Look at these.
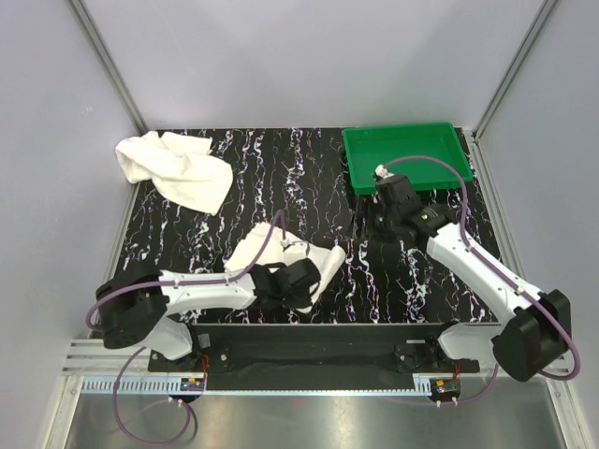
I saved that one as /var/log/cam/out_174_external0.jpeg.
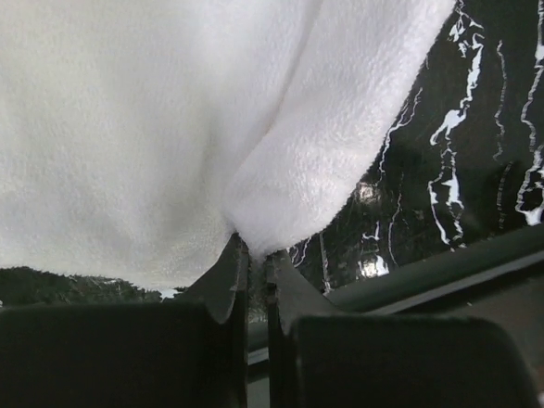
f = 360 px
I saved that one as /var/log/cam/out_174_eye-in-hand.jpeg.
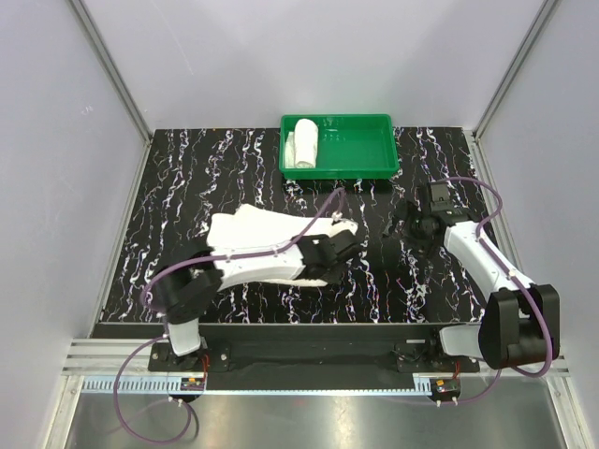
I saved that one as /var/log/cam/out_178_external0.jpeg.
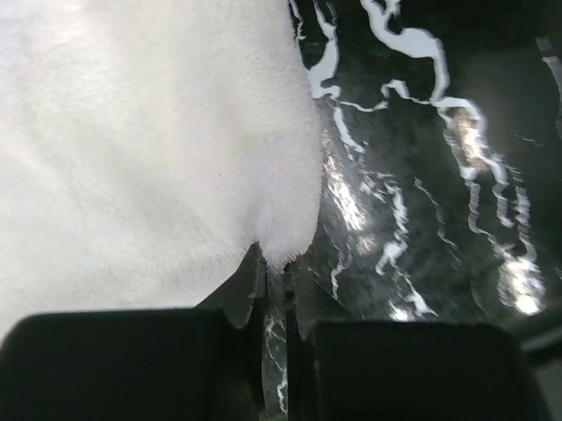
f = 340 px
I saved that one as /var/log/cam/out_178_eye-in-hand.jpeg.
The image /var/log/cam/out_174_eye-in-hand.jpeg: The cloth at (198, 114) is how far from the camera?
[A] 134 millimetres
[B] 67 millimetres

A

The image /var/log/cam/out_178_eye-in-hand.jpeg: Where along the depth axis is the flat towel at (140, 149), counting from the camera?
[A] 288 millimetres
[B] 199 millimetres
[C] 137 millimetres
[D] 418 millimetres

C

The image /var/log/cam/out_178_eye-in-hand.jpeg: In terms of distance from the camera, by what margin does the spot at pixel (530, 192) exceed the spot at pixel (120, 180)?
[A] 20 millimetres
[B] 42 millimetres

B

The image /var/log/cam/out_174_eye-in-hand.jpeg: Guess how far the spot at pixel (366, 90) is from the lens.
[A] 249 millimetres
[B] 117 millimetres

B

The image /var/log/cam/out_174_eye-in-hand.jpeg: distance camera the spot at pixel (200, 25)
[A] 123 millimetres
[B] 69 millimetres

A

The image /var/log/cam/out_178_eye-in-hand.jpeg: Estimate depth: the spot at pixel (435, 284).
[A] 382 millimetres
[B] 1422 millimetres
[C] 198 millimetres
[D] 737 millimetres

C

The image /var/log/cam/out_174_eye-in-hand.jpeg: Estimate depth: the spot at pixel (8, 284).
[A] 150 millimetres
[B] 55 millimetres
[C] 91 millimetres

A

